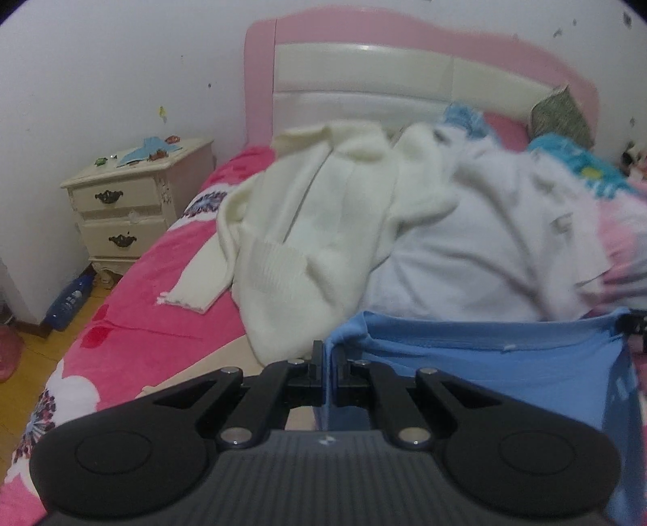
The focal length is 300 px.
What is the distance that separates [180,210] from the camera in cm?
89.3

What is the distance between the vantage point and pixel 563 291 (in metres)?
0.25

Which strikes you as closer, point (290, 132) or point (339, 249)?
point (339, 249)

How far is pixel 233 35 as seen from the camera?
80.7 cm

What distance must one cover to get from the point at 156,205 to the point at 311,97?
630mm

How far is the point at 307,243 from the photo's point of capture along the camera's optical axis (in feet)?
1.01

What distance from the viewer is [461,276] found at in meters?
0.26

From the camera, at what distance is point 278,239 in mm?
318

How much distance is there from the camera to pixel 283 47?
0.80 meters

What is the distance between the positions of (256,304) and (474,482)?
0.29m

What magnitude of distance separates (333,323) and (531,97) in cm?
117.8

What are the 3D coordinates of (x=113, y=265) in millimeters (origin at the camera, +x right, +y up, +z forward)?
(-868, 30, 1009)

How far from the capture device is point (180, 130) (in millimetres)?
1030

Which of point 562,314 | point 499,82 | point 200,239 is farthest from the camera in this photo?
point 499,82

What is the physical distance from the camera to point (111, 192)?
0.80m

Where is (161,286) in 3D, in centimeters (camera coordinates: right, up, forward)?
(-24.9, -2.2, 40.8)

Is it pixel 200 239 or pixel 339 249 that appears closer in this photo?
pixel 339 249

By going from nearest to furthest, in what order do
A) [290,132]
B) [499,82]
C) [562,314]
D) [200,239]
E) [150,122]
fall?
[562,314] → [290,132] → [200,239] → [499,82] → [150,122]

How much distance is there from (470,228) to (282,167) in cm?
23.8

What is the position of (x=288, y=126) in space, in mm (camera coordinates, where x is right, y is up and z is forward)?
(-126, 510, 950)

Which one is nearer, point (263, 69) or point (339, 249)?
point (339, 249)

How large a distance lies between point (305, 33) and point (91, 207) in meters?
0.99

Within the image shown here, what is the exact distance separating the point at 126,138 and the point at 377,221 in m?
1.33
